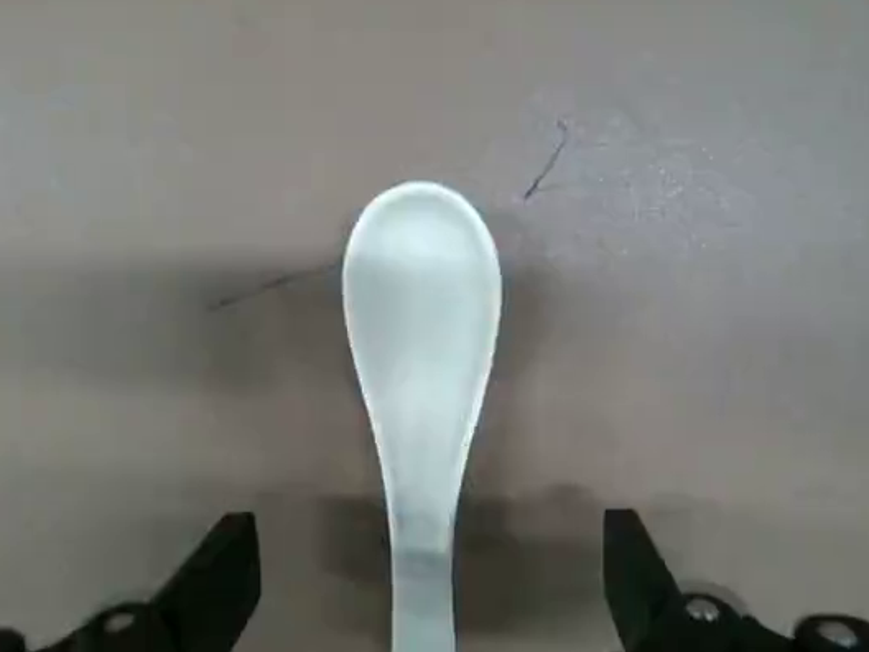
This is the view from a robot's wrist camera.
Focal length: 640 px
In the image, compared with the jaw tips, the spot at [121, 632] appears lower.
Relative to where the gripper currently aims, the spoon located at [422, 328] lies 2 mm to the left and 49 mm up.
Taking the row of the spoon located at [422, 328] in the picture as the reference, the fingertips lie below it.
